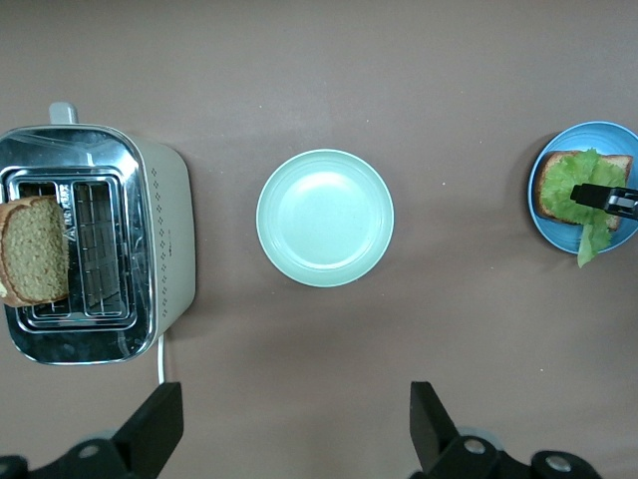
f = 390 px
How much farther than the silver-topped toaster at (150, 239) is the spot at pixel (127, 112) from the camera in centimeters? No need to be exact. Answer in JSON.
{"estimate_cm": 15}

How far away does the pale green plate at (325, 218) sit from the point where this was shot in centimeters? No need to be exact. Answer in JSON.
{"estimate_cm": 58}

Measure the silver-topped toaster at (150, 239) to the pale green plate at (325, 218), straight line. Measure in centimeters. No need to be exact. Answer in JSON.
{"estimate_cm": 26}

Report the point-to-point distance between the spot at pixel (316, 358) and the spot at pixel (364, 392). Measure in centimeters. No need to be exact. Answer in JSON.
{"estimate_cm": 10}

